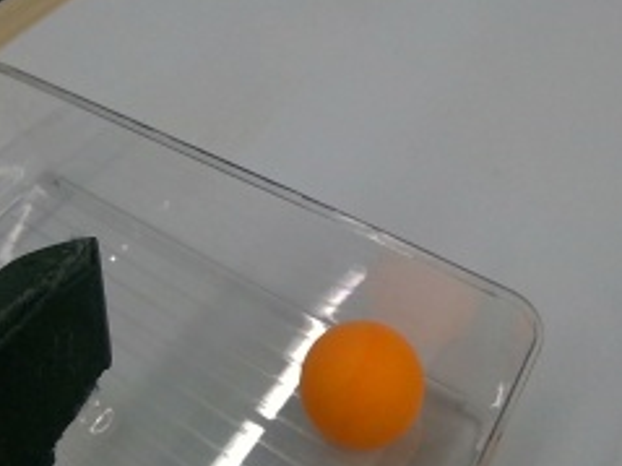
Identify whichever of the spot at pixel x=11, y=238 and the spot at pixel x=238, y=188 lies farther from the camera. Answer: spot at pixel x=11, y=238
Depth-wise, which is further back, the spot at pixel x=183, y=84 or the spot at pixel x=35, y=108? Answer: spot at pixel x=183, y=84
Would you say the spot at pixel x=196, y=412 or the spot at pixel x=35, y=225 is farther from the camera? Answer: spot at pixel x=35, y=225
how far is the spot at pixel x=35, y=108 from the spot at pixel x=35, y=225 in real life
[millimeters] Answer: 68
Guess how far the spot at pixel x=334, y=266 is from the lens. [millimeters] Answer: 251
